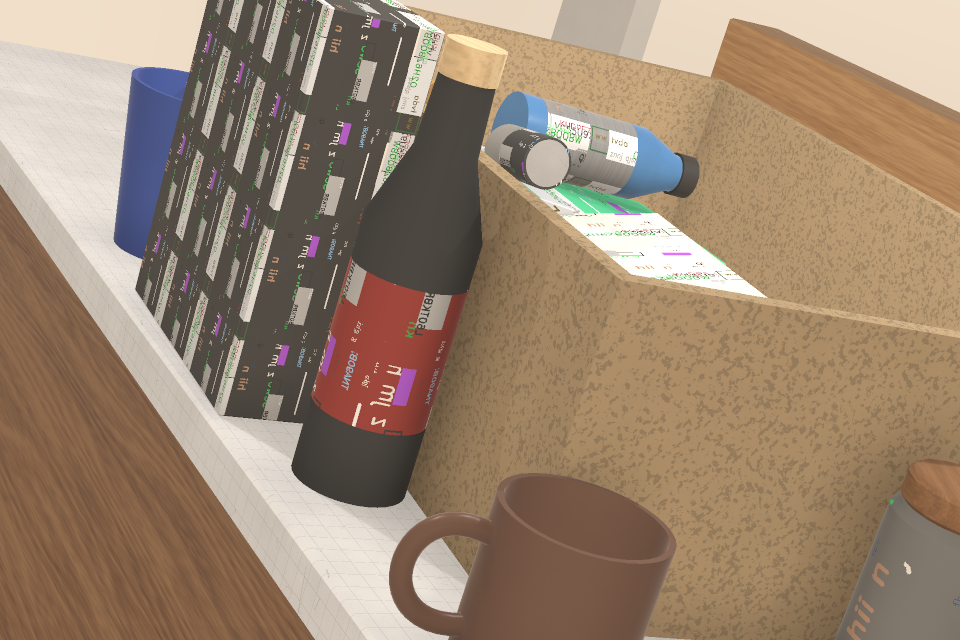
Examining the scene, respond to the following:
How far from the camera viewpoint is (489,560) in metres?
0.749

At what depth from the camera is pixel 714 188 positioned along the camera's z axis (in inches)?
56.32

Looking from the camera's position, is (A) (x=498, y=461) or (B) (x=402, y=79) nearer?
(A) (x=498, y=461)

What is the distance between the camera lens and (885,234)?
4.050 ft

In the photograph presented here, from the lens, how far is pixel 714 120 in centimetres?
144.4

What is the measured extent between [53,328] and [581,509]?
2729 millimetres

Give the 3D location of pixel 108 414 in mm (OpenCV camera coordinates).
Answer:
(-632, 161, 3098)

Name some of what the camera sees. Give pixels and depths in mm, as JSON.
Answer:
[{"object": "mug", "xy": [544, 570], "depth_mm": 730}, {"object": "battery", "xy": [529, 155], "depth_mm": 1123}]

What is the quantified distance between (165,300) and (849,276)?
1.600ft

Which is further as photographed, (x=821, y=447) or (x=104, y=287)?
(x=104, y=287)

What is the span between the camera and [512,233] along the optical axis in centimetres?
86.9

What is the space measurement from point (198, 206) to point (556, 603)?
38.6cm

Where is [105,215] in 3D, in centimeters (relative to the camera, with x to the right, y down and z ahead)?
(-25.1, -7.0, 122.2)

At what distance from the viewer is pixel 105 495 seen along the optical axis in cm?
280.6

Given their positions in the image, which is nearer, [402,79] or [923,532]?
[923,532]

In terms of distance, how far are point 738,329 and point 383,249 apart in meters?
0.174

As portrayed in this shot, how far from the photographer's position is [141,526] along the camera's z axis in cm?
274.3

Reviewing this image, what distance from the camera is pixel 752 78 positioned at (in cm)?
324.9
